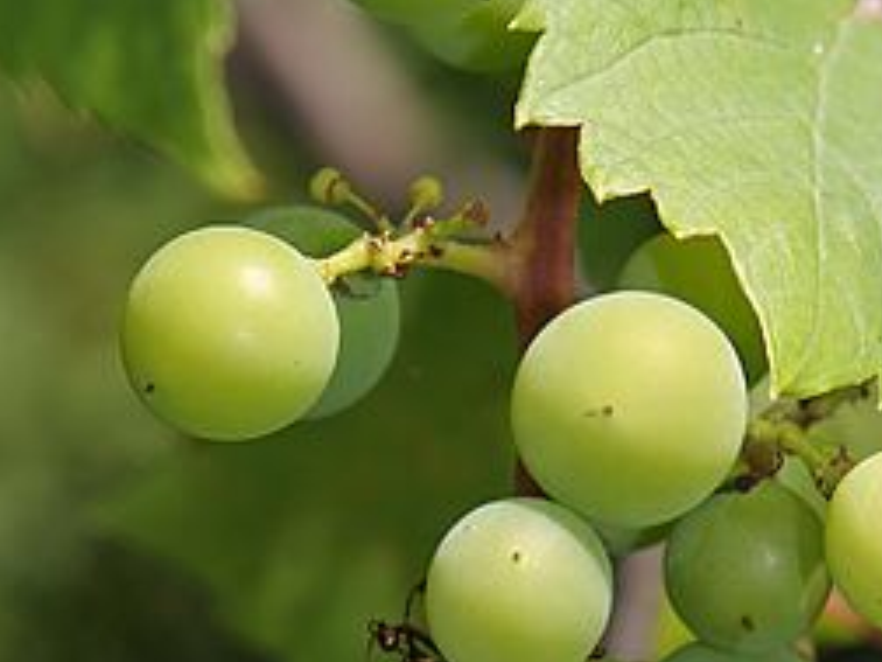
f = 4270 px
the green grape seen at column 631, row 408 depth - 26.7 cm
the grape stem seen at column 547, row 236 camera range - 28.5 cm
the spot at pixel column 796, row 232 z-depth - 27.6 cm
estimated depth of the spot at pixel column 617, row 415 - 26.8 cm
